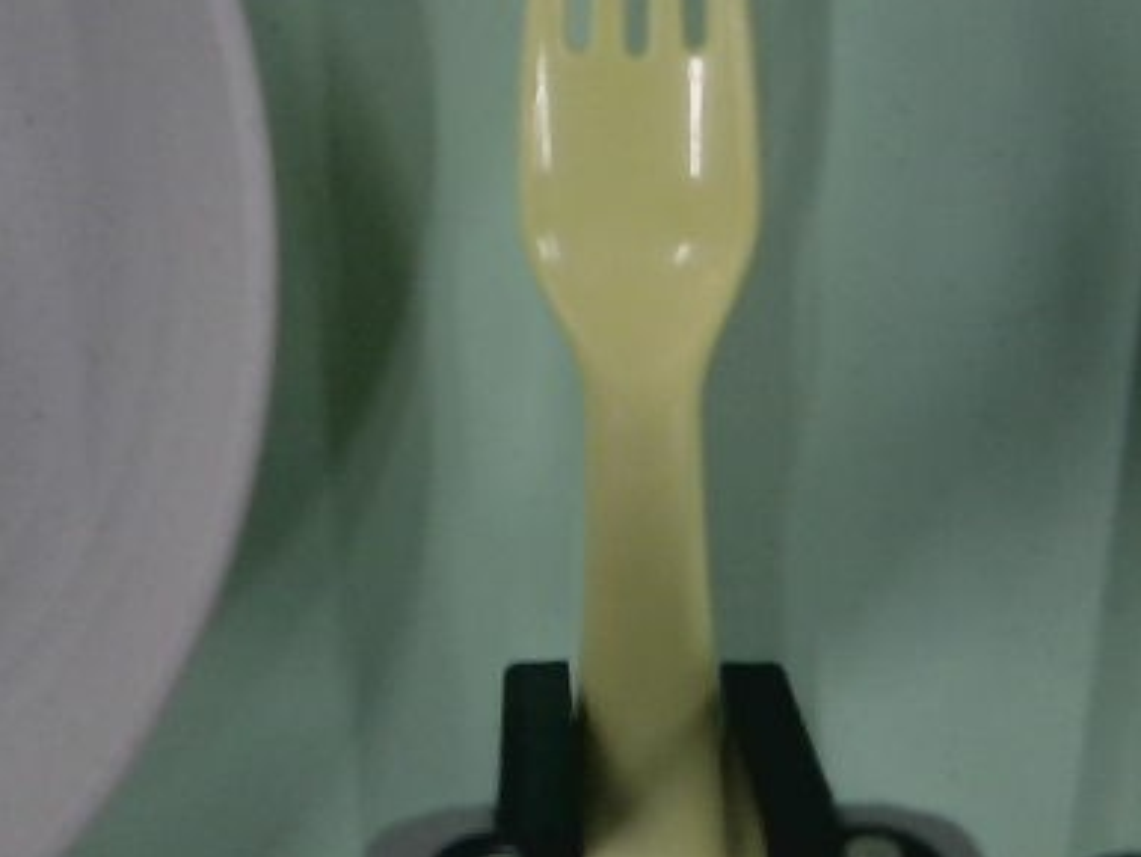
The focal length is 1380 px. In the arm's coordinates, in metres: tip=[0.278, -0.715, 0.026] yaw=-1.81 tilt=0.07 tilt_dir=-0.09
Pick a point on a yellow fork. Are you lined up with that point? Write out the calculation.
Yellow fork: at (638, 134)
Spot straight below the gripper: (645, 752)
Error right in the image: about 0.001 m
Error up in the image: about 0.071 m
Image right, in the arm's axes = (cos(yaw), sin(yaw)) = (cos(-1.81), sin(-1.81)) = (-0.237, -0.972)
Image up, in the arm's axes = (-sin(yaw), cos(yaw)) = (0.972, -0.237)
Move = error right * image right + error up * image up = 0.001 * (-0.237, -0.972) + 0.071 * (0.972, -0.237) = (0.069, -0.018) m
New position = tip + move = (0.278, -0.715) + (0.069, -0.018) = (0.347, -0.733) m
Distance to move = sqrt(0.069^2 + (-0.018)^2) = 0.071 m
Lined up (within 0.02 m)? 0.071 >= 0.02, so no
